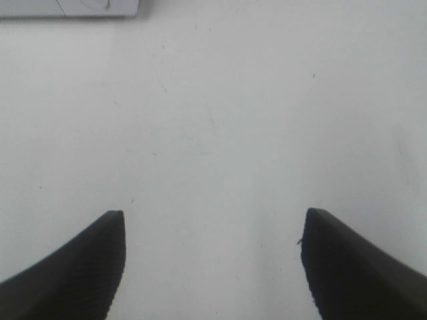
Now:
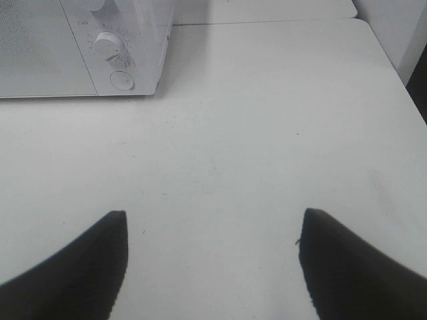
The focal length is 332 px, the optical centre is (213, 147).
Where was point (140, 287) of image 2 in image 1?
[128, 262]
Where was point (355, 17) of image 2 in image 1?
out of view
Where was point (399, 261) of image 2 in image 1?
[415, 239]
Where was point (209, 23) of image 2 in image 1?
out of view
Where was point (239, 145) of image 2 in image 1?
[242, 90]
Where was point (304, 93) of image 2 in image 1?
[326, 18]
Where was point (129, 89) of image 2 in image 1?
[104, 7]
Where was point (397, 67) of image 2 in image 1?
out of view
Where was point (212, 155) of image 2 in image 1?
[209, 103]
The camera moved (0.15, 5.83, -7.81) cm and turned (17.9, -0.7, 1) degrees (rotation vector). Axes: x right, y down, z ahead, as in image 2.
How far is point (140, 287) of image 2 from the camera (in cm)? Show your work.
Match in image 1: (128, 262)
Lens distortion: small
Without the rotation = (128, 262) rotated by (-17.9, 0.7, -1) degrees = (121, 398)
Disparity in y = 398 − 287 = 111 px
Pixels from centre = 398 − 147 = 251 px
Depth = (focal length × move down − pixels from centre × move ahead) / disparity = (332 × 5.83 − 251 × (-7.81)) / 111 = (1935.56 − (-1960.31)) / 111 = 3895.87 / 111 = 35.1 cm
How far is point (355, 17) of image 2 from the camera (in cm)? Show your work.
Match in image 1: out of view, so can't triangulate
Depth by eye ≈ 69.8 cm
